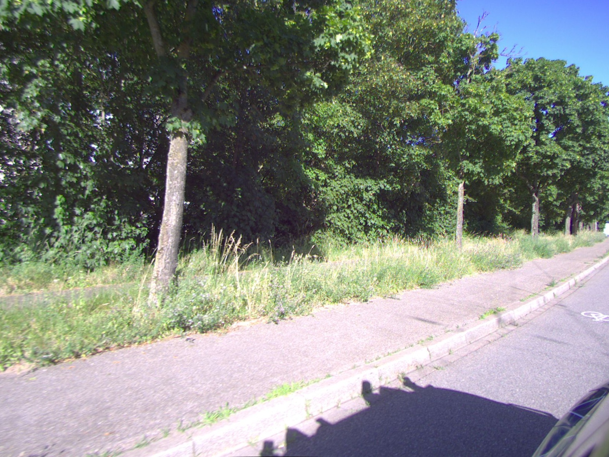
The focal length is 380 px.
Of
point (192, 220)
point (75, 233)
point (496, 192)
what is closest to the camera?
point (75, 233)

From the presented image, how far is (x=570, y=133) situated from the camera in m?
21.1

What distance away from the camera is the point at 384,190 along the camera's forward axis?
1717 cm

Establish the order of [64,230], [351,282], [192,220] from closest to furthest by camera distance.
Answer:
[351,282]
[64,230]
[192,220]

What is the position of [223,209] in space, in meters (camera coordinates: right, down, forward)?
(-2.48, -0.55, 11.36)

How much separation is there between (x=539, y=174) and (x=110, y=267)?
77.1ft

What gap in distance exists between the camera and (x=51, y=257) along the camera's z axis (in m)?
7.47

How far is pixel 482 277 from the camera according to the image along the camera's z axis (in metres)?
10.2

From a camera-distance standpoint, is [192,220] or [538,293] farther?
[192,220]

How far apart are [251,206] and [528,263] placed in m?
10.1

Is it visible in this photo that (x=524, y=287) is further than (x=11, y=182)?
Yes

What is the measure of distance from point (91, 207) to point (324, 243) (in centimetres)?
890

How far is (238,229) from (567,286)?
8678 millimetres

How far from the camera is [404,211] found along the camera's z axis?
19.2 meters

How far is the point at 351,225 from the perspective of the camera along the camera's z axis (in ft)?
50.0

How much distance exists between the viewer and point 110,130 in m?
9.24

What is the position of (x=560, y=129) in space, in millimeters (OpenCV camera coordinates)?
(15431, -5772, 24006)

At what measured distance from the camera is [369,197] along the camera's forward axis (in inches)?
624

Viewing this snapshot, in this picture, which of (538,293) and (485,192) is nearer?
(538,293)

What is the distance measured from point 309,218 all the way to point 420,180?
6.05 meters

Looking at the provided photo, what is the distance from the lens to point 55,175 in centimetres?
782

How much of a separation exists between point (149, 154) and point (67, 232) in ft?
22.1

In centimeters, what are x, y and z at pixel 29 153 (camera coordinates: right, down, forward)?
(-607, -160, 792)
